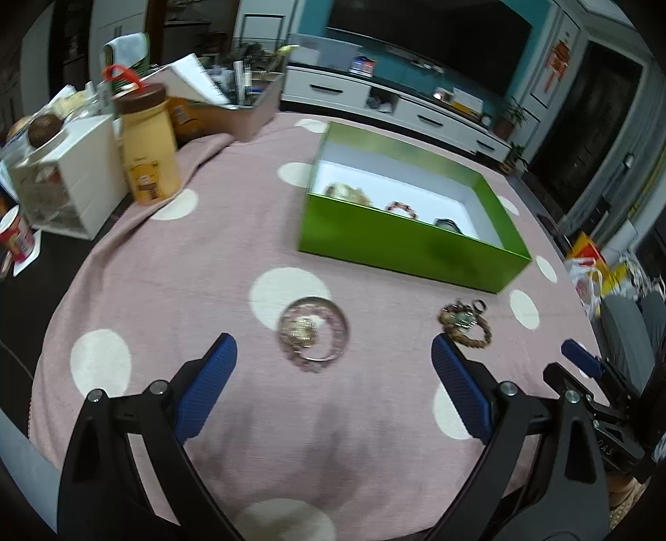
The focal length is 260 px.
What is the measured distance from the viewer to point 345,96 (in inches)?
60.99

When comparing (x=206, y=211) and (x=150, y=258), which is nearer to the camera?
(x=150, y=258)

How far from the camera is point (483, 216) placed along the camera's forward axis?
357 mm

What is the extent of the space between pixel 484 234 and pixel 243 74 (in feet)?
1.610

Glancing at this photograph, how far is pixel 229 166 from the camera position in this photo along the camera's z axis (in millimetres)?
331

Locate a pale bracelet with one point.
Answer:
[347,193]

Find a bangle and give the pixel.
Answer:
(314, 328)

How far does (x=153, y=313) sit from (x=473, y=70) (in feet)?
8.265

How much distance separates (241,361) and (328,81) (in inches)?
72.73

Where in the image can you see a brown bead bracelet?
(464, 324)

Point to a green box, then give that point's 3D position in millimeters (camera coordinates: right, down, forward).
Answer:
(410, 245), at (76, -18, 243)

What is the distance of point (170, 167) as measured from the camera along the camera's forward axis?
0.248m

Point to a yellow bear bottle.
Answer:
(147, 146)

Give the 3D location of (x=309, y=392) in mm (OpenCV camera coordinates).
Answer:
(-18, 98, 177)

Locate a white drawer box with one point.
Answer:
(68, 175)

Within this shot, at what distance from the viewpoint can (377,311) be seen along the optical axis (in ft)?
0.783

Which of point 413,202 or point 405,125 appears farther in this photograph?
point 405,125

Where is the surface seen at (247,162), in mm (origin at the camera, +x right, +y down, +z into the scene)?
(-128, -150, 346)

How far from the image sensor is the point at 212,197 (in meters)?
0.284

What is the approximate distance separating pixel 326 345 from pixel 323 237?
10.1 cm

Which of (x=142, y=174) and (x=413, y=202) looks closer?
(x=142, y=174)

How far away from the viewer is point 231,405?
0.156 metres

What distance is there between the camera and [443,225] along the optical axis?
1.041 ft
